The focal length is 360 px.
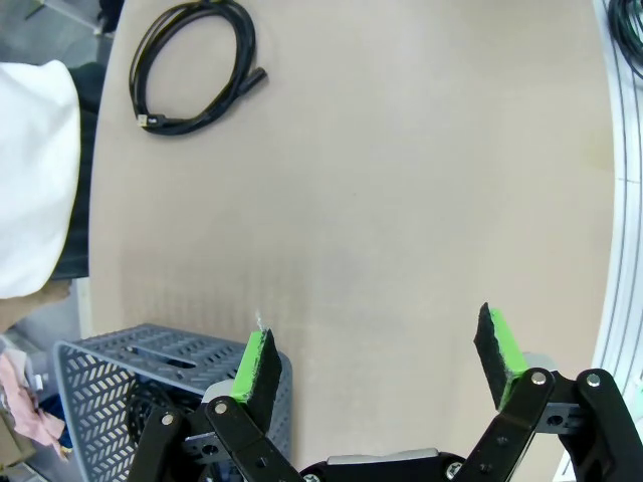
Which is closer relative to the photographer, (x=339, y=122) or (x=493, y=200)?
(x=493, y=200)

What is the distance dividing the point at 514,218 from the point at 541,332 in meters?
0.11

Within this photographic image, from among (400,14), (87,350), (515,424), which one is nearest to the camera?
(515,424)

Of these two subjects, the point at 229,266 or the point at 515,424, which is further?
the point at 229,266

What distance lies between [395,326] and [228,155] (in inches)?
9.24

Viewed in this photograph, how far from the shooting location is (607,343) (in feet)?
0.90

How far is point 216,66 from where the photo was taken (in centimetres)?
35.4

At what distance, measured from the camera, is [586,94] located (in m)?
0.27

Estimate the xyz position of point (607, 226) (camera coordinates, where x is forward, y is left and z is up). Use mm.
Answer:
(270, -269, 19)

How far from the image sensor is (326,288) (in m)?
0.34

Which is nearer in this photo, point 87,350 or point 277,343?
point 87,350

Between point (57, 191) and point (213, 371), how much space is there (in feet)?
1.04

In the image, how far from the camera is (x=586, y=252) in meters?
0.28

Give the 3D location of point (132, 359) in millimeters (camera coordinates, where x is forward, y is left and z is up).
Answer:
(270, 162, -96)

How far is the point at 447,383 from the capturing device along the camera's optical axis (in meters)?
0.32

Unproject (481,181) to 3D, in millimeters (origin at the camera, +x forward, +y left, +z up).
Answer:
(299, -140, 58)

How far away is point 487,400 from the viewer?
0.31m

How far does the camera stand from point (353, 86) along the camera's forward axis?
32.0 centimetres

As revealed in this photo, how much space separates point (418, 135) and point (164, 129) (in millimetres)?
264

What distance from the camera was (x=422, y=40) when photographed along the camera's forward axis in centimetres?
30.1

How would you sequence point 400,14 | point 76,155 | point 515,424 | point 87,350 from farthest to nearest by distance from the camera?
point 76,155 → point 400,14 → point 87,350 → point 515,424

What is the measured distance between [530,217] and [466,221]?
2.42 inches

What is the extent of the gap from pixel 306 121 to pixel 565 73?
0.859 feet
